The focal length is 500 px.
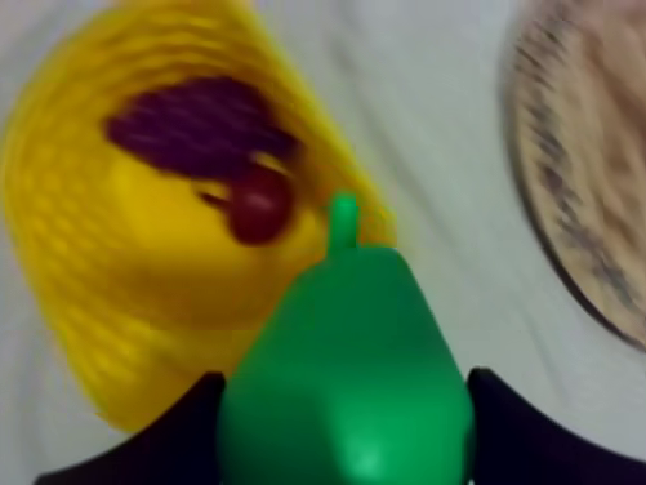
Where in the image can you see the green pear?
(347, 374)

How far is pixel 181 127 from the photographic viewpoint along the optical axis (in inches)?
12.34

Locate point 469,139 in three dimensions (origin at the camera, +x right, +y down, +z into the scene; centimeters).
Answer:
(10.0, -7.0, 32.6)

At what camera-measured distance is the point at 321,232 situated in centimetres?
32.3

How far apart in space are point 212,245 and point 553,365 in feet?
0.831

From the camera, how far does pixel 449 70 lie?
328 mm

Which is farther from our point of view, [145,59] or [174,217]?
[174,217]

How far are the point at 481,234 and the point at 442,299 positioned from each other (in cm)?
5.2

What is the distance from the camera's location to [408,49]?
1.092ft

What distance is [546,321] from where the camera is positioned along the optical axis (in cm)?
31.6

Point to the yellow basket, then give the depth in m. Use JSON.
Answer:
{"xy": [71, 258], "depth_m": 0.299}

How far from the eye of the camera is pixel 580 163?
307 millimetres

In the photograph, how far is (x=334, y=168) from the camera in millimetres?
299

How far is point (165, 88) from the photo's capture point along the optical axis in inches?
12.54

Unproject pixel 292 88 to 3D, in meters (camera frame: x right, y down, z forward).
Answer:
(-0.019, -0.094, 0.294)

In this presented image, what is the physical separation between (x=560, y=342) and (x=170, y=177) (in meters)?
0.299

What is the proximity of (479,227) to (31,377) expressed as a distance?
0.399m

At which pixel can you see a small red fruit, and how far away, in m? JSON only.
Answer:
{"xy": [259, 207], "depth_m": 0.304}
